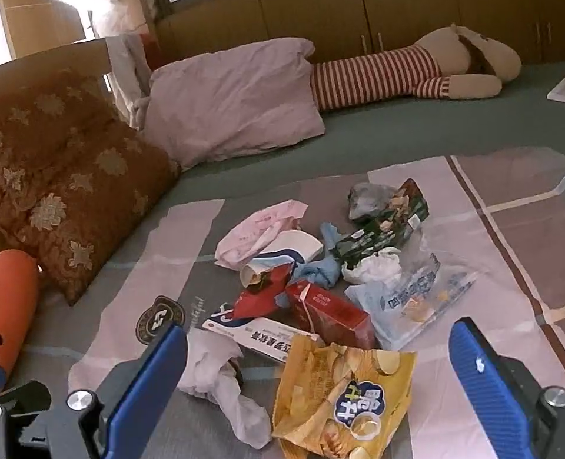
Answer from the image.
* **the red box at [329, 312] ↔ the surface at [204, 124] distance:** 0.719 m
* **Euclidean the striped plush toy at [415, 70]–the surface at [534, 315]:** 0.863 m
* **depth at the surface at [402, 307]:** 0.354 m
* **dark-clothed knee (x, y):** Dark-clothed knee not visible
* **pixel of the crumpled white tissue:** [226, 385]
